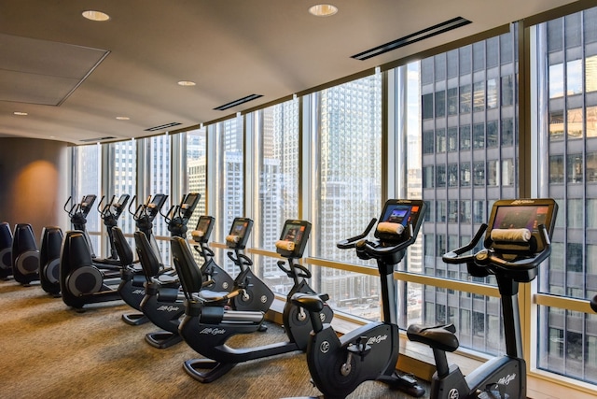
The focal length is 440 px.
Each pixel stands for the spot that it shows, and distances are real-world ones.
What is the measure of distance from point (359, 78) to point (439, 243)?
1.88m

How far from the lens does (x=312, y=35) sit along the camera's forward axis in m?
3.52

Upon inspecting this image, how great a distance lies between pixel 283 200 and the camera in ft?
20.8

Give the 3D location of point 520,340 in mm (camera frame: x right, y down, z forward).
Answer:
(1333, 847, 2676)

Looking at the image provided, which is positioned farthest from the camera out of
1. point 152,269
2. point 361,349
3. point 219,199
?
point 219,199

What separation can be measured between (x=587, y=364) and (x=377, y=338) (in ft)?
4.80

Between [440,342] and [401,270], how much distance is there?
2.09 m

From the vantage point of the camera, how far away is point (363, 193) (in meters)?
4.96

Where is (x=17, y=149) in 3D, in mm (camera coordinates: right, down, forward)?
(-6011, -1057, 9508)

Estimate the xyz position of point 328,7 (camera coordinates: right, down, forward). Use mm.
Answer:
(206, -1304, 3020)

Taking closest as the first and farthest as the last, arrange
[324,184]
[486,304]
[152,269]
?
[486,304] → [152,269] → [324,184]

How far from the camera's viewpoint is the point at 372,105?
4773mm

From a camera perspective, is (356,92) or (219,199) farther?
(219,199)

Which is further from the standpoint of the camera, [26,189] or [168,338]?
[26,189]

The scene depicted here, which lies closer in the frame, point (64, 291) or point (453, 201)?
point (453, 201)

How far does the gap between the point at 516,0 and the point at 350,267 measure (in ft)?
9.50

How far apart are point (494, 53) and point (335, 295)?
309 cm

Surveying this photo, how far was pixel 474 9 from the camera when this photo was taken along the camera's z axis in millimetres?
3066

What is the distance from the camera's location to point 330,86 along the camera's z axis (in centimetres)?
496

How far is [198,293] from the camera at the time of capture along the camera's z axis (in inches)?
150

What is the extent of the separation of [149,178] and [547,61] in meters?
7.85

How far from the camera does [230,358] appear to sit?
12.0 feet

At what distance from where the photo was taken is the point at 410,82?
438cm
